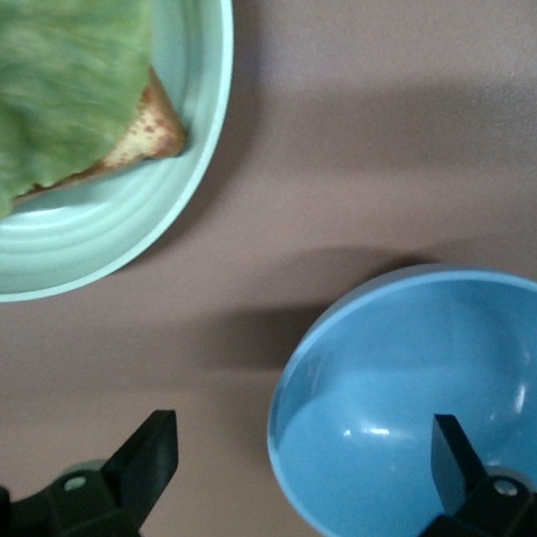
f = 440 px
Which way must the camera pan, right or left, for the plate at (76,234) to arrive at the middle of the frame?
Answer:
Left.
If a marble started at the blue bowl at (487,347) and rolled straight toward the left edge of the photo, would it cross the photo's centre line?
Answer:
Yes.
